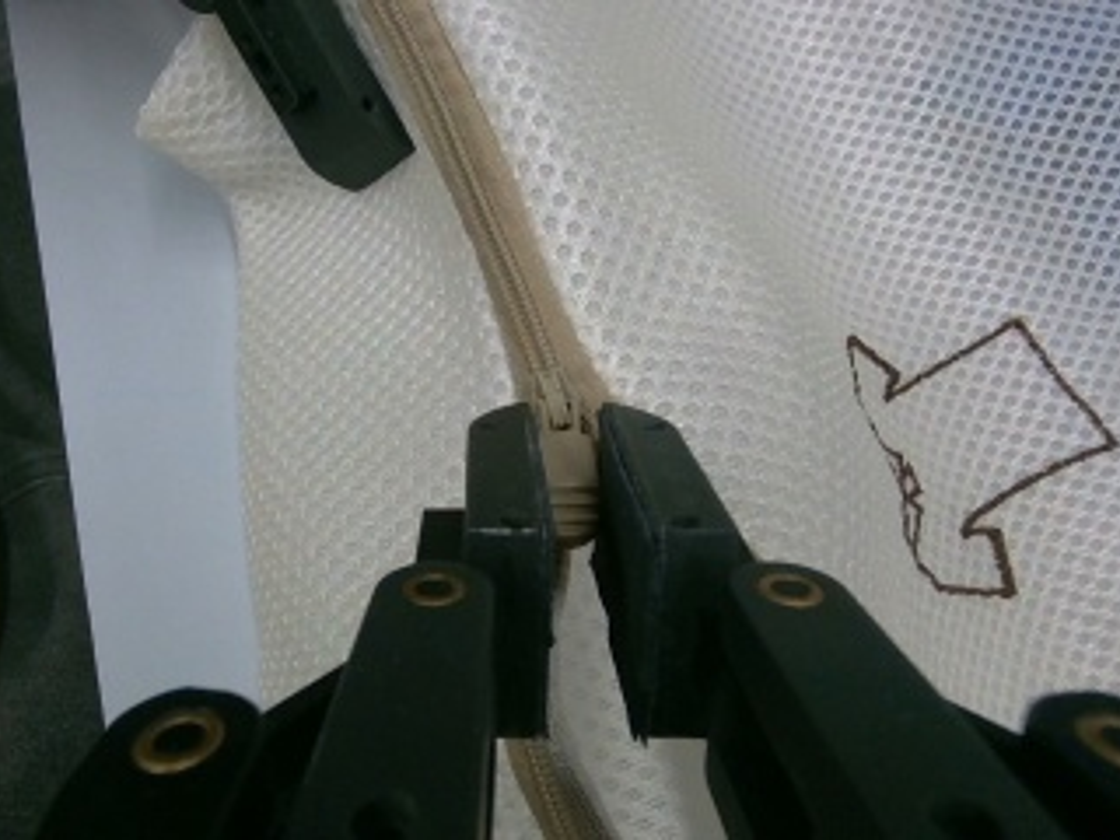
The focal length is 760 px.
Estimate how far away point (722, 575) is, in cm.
7.5
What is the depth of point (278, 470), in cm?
14.9
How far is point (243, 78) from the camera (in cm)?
16.5
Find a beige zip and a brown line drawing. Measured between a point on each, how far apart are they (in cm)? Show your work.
Beige zip: pixel (565, 386), depth ≈ 10.6 cm
Brown line drawing: pixel (904, 474), depth ≈ 16.6 cm
Offset in the image plane ≈ 8.1 cm
Depth offset = 16.6 - 10.6 = 6.0 cm
Straight-line distance = √(offset in the image plane² + depth offset²) = √(8.1² + 6.0²) = 10.1 cm
